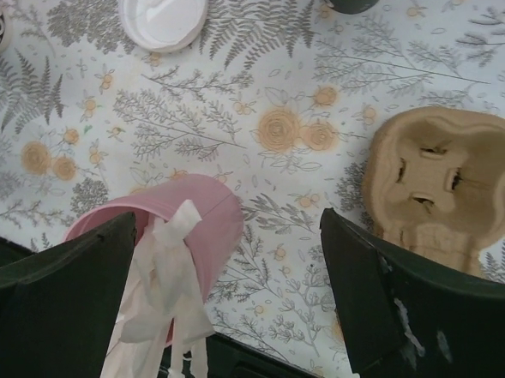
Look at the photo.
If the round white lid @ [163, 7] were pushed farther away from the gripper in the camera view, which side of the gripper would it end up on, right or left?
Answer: left
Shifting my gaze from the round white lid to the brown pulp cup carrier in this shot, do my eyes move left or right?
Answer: right
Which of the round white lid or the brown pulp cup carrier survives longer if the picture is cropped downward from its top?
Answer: the brown pulp cup carrier
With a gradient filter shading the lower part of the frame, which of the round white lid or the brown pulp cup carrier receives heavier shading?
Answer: the brown pulp cup carrier
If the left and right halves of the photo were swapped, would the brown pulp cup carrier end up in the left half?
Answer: yes
